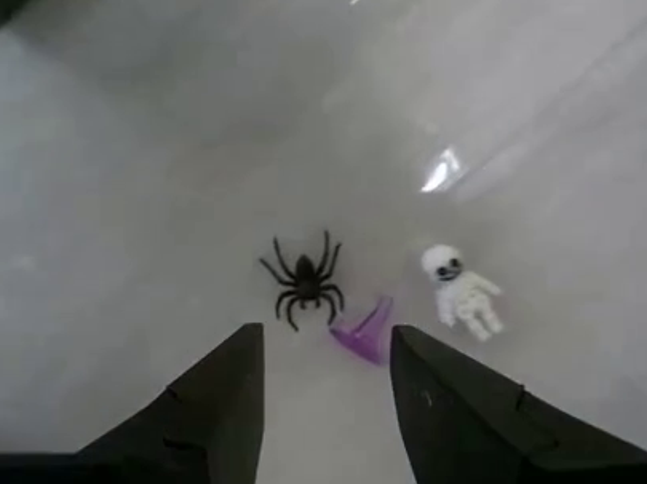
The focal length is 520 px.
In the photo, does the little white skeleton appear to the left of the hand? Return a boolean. false
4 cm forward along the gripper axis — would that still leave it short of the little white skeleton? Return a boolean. true
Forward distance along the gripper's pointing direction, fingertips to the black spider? 6.8 cm
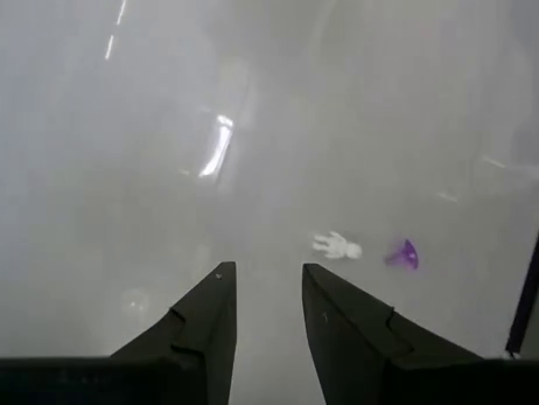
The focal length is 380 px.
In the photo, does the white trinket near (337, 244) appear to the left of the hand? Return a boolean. false
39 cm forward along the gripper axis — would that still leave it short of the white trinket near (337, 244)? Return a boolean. false
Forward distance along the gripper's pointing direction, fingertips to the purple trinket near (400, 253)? 16.5 cm
